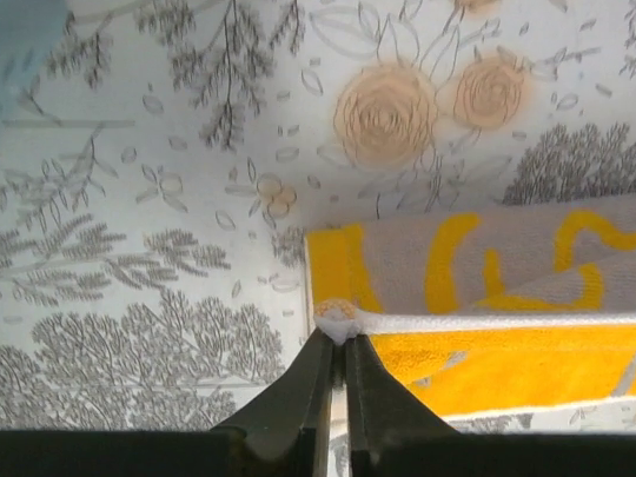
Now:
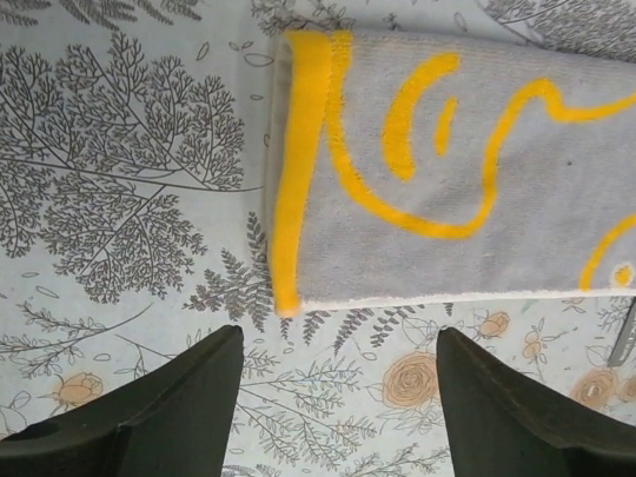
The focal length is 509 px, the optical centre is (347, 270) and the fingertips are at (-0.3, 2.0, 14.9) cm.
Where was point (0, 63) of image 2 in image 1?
[80, 326]
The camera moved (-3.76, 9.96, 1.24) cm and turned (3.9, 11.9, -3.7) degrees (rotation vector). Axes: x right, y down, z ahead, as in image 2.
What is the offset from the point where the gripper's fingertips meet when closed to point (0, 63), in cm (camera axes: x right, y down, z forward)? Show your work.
In image 1: (80, 326)
Lens distortion: small
Without the rotation = (80, 326) rotated by (-3.9, -11.9, 3.7) degrees = (-82, 349)
Shift in y = 349 - 63 = 286 px
Pixels from centre = 349 - 270 = 79 px
Depth = (focal length * move down - pixels from centre * move ahead) / shift = (509 * 9.96 - 79 * 1.24) / 286 = (5069.64 - 97.96) / 286 = 4971.68 / 286 = 17.4 cm
Right of the camera: about -12.1 cm
Down from the camera: about -7.2 cm
Offset = (right, down, depth) - fingertips = (-12.1, -7.2, 17.4) - (-0.3, 2.0, 14.9) = (-11.8, -9.2, 2.5) cm
Is that point where the fingertips would close? no
